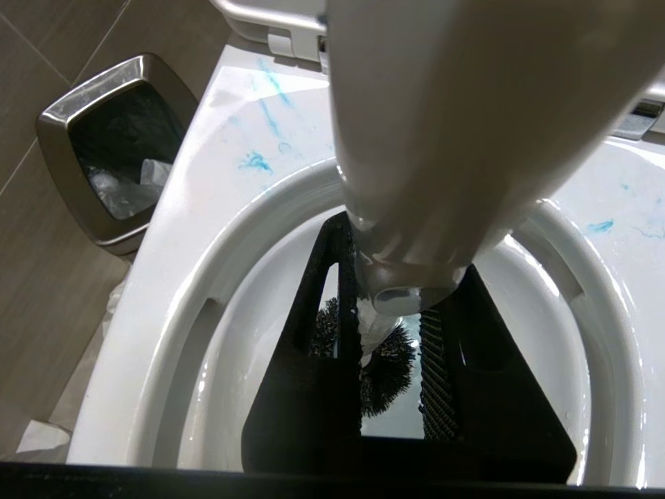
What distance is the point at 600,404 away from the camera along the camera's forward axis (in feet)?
0.917

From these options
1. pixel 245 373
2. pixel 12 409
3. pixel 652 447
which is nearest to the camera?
pixel 652 447

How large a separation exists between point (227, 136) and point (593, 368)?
0.300m

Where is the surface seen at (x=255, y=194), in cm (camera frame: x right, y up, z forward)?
(-5.1, 3.8, 30.4)

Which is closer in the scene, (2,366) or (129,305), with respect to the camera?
(129,305)

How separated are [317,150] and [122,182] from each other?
1.073ft

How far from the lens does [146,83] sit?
52.2cm

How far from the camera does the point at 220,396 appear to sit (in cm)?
34.7

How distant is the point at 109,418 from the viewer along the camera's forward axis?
0.261 meters

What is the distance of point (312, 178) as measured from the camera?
312mm

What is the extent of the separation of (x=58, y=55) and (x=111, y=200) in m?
0.203

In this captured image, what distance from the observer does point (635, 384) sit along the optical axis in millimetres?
245

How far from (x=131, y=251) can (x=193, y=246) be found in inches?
8.51

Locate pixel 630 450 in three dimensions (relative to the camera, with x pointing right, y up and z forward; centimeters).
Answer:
(16.6, -11.2, 24.0)

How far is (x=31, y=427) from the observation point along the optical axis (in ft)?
2.210

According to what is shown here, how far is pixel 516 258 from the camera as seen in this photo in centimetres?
33.6

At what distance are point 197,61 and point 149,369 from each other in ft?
2.088

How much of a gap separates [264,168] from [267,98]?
0.058m

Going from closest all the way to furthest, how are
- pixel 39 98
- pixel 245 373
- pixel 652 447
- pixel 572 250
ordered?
pixel 652 447 < pixel 572 250 < pixel 245 373 < pixel 39 98

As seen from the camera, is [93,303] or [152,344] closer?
[152,344]

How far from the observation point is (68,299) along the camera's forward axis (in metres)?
0.660

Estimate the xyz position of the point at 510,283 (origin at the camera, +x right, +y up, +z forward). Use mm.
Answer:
(141, -26, 346)
